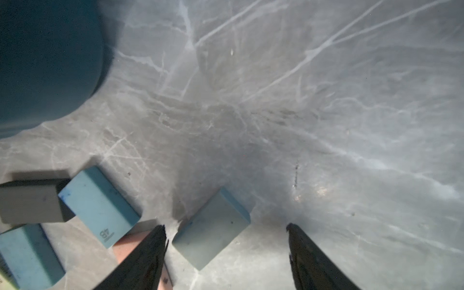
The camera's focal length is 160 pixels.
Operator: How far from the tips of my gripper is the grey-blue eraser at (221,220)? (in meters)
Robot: 0.009 meters
